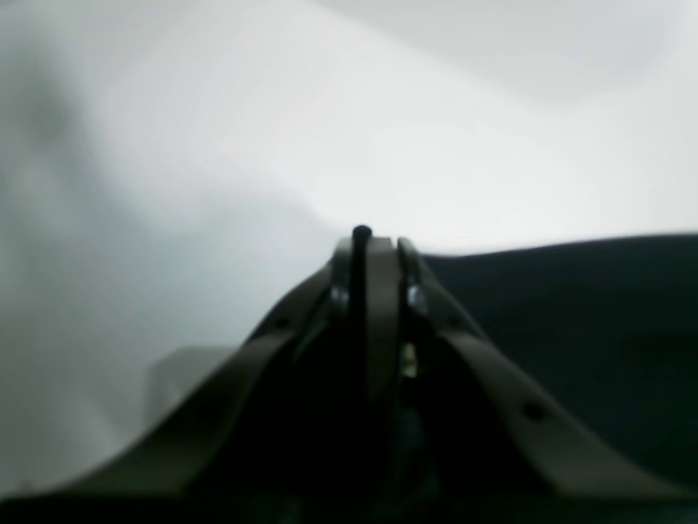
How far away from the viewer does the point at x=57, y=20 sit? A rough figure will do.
19 centimetres
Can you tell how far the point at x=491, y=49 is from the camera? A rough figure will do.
16 centimetres
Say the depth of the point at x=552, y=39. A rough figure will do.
16 centimetres
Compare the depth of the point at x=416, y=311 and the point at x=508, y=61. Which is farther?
the point at x=508, y=61
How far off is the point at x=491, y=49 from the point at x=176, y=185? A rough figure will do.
14 centimetres
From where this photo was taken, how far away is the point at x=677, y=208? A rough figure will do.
14 centimetres
